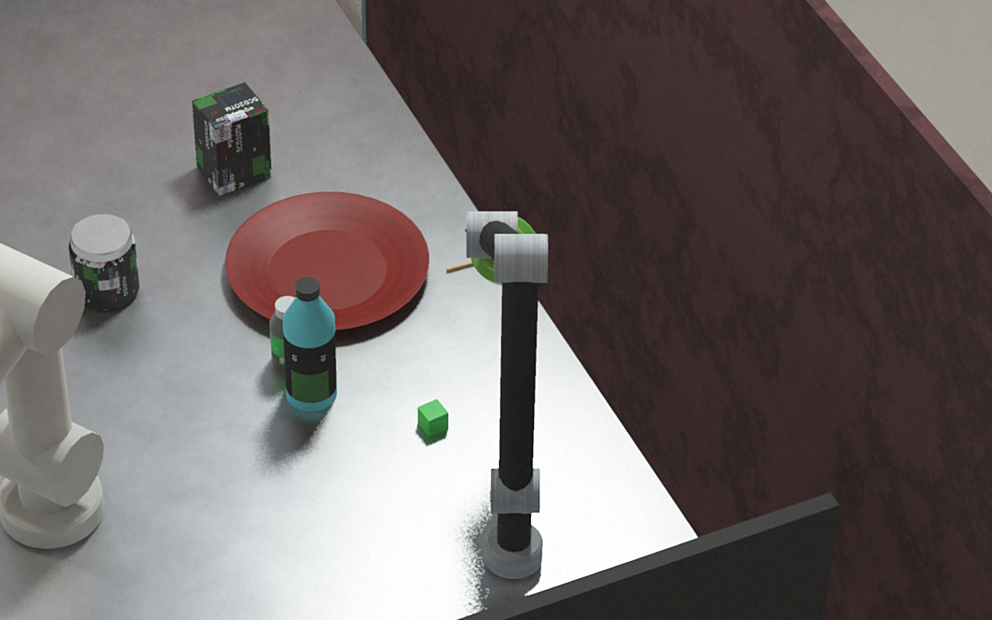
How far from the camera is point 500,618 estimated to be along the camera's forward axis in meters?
3.018

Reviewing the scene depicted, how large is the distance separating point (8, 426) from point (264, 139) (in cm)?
66.7

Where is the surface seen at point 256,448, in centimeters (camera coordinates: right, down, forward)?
(-29.3, 17.0, 361.8)

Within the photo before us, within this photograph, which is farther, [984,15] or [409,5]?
[984,15]

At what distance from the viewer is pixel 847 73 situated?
3.366 metres

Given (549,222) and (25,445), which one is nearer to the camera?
(25,445)

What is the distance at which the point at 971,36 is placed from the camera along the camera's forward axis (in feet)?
17.648

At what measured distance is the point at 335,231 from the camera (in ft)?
12.796

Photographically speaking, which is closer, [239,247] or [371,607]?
[371,607]

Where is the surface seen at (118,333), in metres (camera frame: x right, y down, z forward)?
(-0.480, 0.030, 3.760)

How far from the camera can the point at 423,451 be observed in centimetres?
361.9

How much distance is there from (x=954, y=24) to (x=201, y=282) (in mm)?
2050

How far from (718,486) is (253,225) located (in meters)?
0.752

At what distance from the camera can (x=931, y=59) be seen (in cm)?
532.9

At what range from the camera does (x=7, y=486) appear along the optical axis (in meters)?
3.519

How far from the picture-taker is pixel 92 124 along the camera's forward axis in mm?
4057

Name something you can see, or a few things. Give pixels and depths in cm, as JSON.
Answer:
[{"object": "jar", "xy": [105, 261], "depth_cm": 373.0}, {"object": "block", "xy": [432, 418], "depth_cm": 362.0}]

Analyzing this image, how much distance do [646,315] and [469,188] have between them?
0.656 metres
